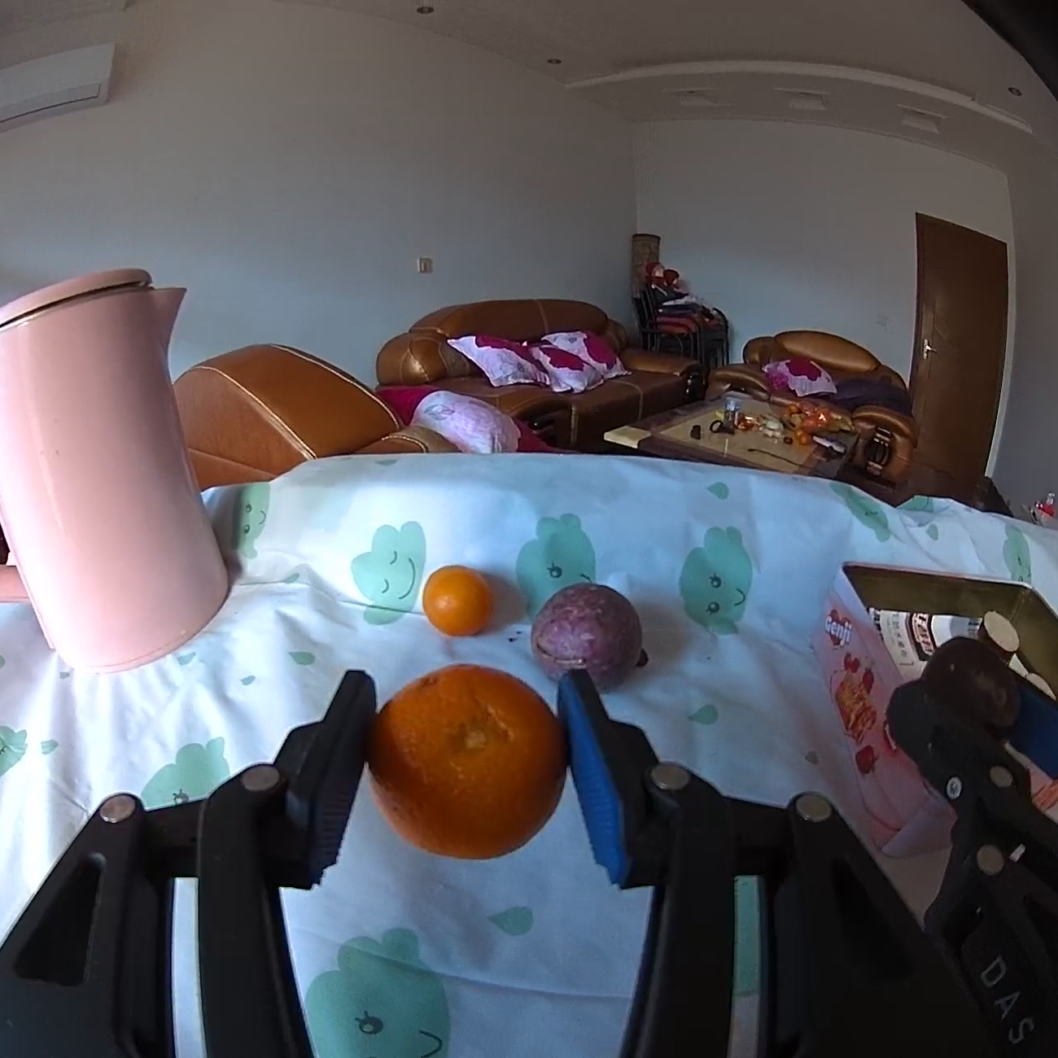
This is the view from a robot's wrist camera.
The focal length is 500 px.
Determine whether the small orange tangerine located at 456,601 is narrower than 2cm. Nope
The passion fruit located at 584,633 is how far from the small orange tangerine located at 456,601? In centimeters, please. 6.9cm
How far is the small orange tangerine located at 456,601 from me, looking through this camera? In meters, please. 0.247m
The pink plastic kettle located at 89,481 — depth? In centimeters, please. 19.8cm
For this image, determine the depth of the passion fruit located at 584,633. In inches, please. 8.1in
